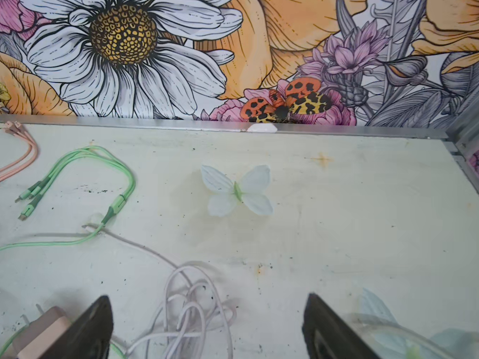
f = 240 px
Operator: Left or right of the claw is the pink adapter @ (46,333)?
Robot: Left, that's it.
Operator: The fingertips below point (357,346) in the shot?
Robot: No.
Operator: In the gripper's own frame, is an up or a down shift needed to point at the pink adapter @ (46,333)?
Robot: Go down.
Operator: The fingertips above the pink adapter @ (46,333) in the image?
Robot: Yes.
